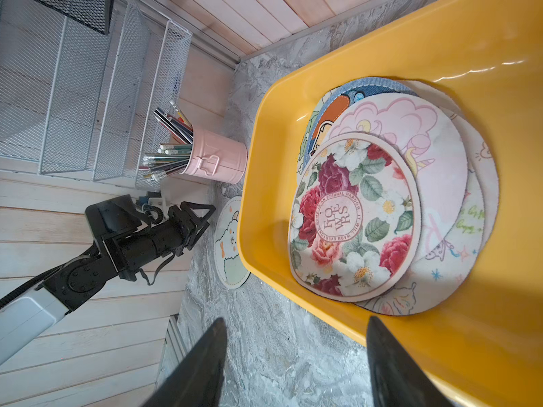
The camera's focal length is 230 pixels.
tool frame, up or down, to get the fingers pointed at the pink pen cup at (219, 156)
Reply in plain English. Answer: In gripper coordinates, pointing straight at the pink pen cup at (219, 156) requires the gripper to move down.
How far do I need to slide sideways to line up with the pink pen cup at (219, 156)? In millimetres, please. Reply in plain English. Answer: Laterally, the pink pen cup at (219, 156) lies away from the gripper tips by 162 millimetres left.
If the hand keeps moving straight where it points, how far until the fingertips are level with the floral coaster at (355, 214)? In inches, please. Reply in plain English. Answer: The forward distance from the fingertips along the gripper's axis to the floral coaster at (355, 214) is 6.2 inches.
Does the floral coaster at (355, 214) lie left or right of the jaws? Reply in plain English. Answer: Horizontally, the floral coaster at (355, 214) is offset from the gripper to the right.
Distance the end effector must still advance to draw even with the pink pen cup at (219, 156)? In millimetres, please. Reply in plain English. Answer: The remaining forward travel before the fingers are even with the pink pen cup at (219, 156) is 378 millimetres.
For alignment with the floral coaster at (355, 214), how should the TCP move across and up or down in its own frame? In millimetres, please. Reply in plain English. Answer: To line the gripper up with the floral coaster at (355, 214) in its own frame, it should move 60 millimetres right and 36 millimetres down.
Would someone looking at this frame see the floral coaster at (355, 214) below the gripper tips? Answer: No.
